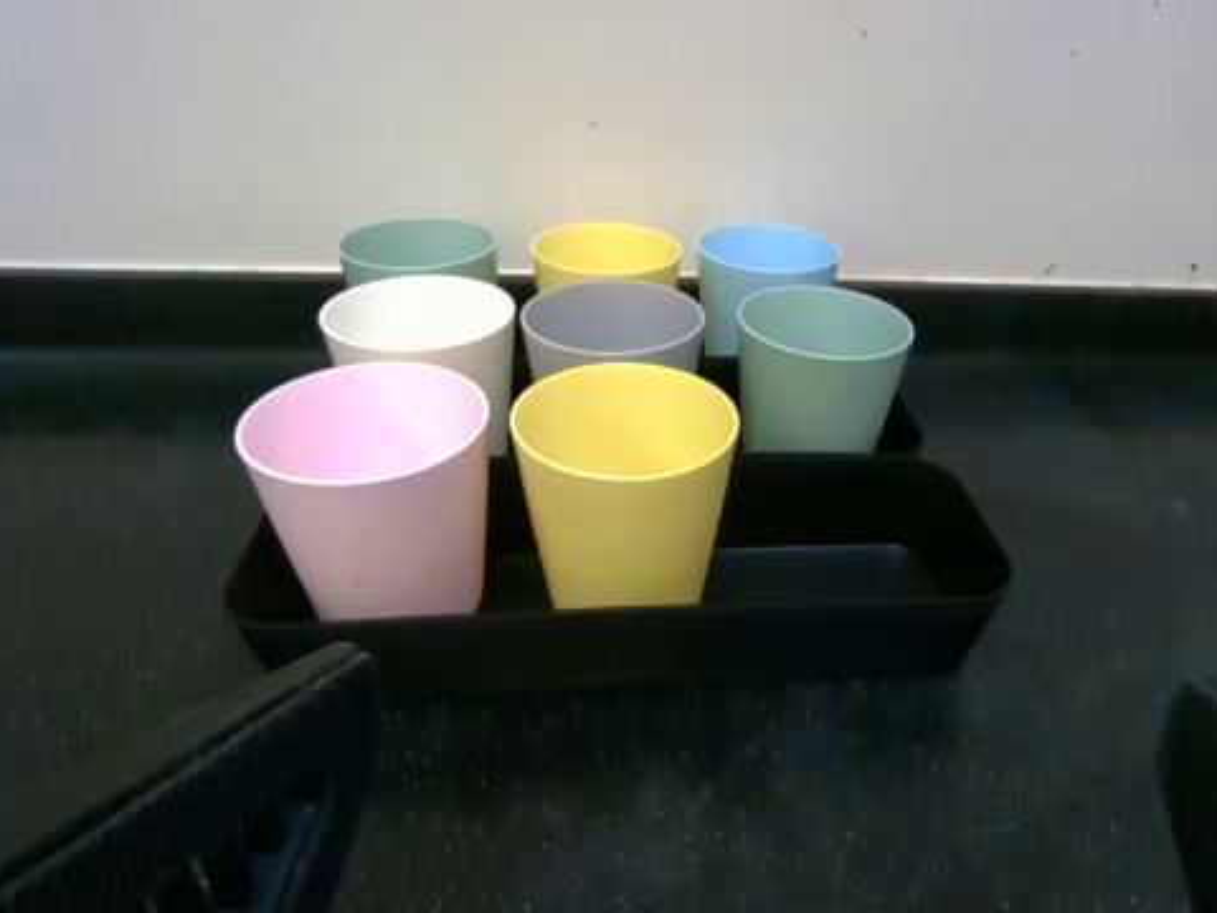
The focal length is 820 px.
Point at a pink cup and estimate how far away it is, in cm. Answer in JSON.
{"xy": [358, 440], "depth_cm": 30.7}
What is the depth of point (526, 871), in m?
0.238
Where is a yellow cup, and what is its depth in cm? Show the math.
Position in the image: (624, 427)
Endpoints: (622, 363), (631, 603)
Size in pixels = √((631 - 622)² + (603 - 363)²) = 240 px
Real size ≈ 9.2 cm
Depth = focal length × real size / size in pixels = 820 × 9.2 / 240 = 31.4 cm
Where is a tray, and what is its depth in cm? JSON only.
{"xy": [860, 569], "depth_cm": 36.3}
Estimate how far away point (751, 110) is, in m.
0.470
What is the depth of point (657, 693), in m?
0.300
